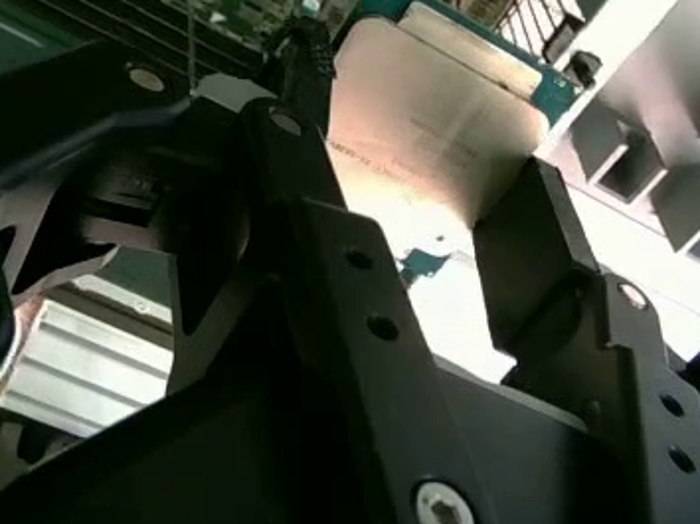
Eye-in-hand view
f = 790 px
- Where along the depth axis is the cpu seen at (x=414, y=101), counting from the camera?
[A] 59mm
[B] 37mm
[C] 93mm
[D] 147mm
- [D] 147mm
- How far off is the spot at pixel (x=6, y=80) from whoever took this picture?
[A] 160mm
[B] 275mm
[C] 93mm
- [C] 93mm
- Does the spot at pixel (x=58, y=299) lie farther from the camera than the spot at pixel (x=260, y=54)?
[A] Yes
[B] No
- [A] Yes
- What's the z-distance of the spot at pixel (x=36, y=68) from the camera?
[A] 61mm
[B] 152mm
[C] 97mm
- [C] 97mm
- Along the viewing direction, how far away is the spot at pixel (x=8, y=50)?
[A] 217mm
[B] 128mm
[C] 367mm
[D] 621mm
- [C] 367mm
- Find the distance between the spot at pixel (x=665, y=303) and the camera.
[A] 1906mm
[B] 977mm
[C] 500mm
[D] 256mm
- [C] 500mm
- How distant is the spot at pixel (x=36, y=68) from the cpu seen at (x=414, y=101)?
[A] 122mm
[B] 72mm
- [B] 72mm
- Tell me the distance from the camera to the spot at pixel (x=157, y=200).
[A] 107mm
[B] 51mm
- [A] 107mm
